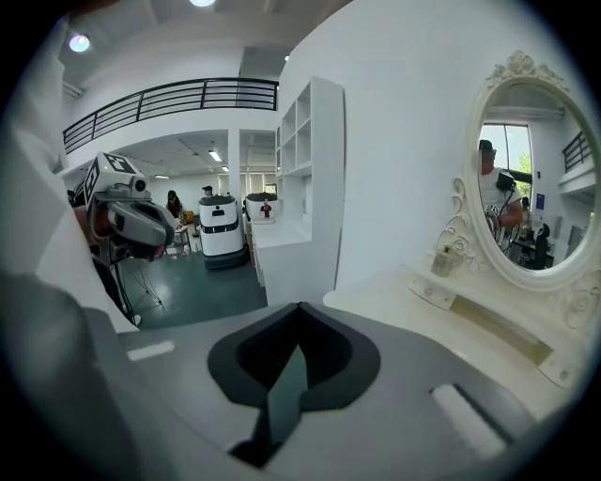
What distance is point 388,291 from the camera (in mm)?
495

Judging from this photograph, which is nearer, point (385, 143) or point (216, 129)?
point (385, 143)

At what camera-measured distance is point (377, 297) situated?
0.475 m

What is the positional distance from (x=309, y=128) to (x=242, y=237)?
2035mm

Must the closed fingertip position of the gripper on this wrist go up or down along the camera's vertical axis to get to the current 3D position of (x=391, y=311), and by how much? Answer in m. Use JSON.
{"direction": "down", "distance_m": 0.193}

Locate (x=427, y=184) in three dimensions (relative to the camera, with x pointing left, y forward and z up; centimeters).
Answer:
(-56.1, 47.9, 24.0)

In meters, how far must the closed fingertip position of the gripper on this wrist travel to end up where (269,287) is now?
1.016

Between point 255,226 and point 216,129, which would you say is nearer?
point 255,226

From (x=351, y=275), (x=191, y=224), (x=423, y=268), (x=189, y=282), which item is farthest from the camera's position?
(x=191, y=224)

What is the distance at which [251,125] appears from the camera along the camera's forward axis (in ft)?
8.233

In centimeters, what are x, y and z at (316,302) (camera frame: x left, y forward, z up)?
(-15.7, 127.4, -59.5)

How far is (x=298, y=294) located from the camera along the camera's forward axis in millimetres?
1166

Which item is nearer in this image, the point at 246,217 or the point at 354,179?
the point at 354,179

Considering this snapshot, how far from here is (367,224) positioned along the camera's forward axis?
86.7cm

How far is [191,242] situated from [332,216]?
3957 millimetres

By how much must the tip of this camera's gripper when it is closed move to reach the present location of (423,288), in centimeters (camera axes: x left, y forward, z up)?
(-47.0, 31.1, -13.4)

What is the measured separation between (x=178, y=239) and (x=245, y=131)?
295.8 cm

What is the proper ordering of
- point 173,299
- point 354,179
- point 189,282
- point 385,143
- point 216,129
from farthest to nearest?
point 216,129 > point 189,282 > point 173,299 > point 354,179 > point 385,143

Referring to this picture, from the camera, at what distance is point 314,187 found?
932 millimetres

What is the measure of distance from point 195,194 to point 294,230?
4.988m

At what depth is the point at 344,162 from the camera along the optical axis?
0.961 meters

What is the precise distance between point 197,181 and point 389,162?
18.793 feet

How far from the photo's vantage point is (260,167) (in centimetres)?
423.6

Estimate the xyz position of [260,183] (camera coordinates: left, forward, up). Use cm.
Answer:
(129.3, 436.5, 180.7)

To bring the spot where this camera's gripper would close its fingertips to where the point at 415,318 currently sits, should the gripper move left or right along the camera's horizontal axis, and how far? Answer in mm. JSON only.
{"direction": "right", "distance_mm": 388}

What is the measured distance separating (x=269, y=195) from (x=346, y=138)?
64.54 inches

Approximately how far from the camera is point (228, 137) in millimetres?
2452
